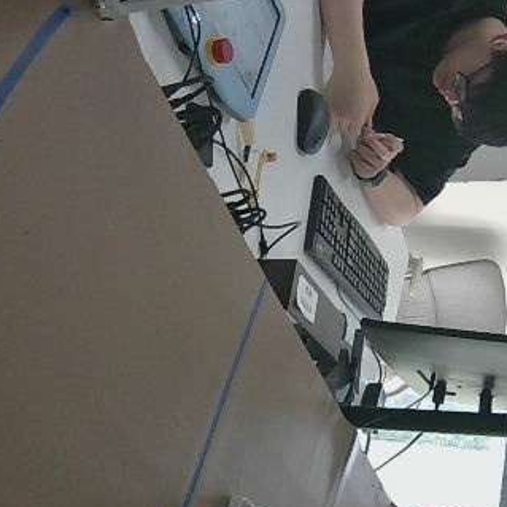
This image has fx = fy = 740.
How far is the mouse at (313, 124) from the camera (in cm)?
117.9
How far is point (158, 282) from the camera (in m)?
0.678
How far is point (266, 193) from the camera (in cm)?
111.0
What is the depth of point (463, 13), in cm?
143.8
